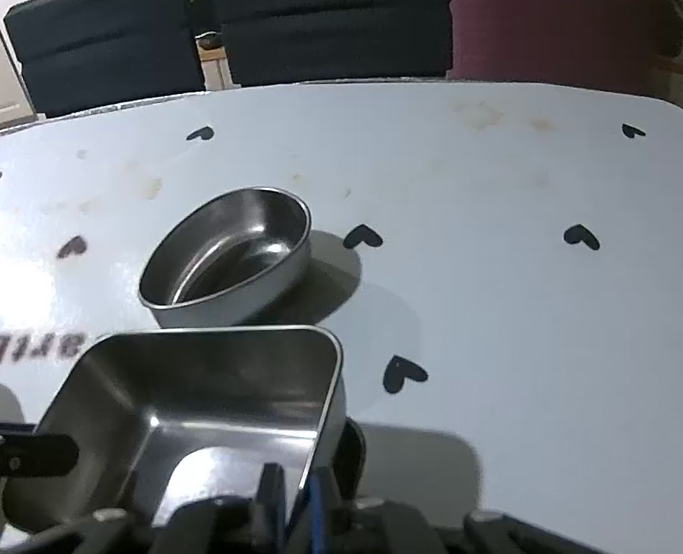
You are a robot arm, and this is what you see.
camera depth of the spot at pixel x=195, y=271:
33.5 cm
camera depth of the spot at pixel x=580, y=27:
145.4 cm
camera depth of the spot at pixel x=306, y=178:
40.3 cm
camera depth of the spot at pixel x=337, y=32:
79.8 cm
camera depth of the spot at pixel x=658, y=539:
19.8 cm
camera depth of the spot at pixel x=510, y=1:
142.2 cm
